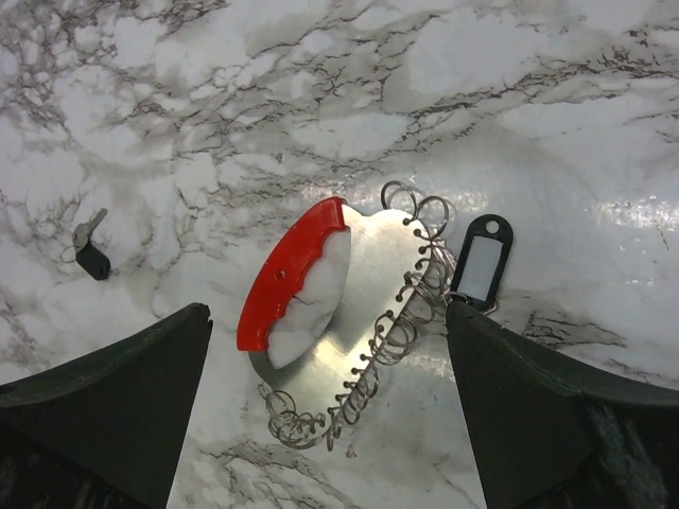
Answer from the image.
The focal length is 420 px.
**Question:** Looking at this frame, how far are the fingertips from the silver key?
**Answer:** ~31.1 cm.

**Question:** The black tag located at 489,238 — how far ahead of the fingertips along the approach axis?
**Answer:** ~5.6 cm.

**Question:** In this wrist-cam shot, is the black tag located at 489,238 on the left or the right side of the fingers?
**Answer:** Right.

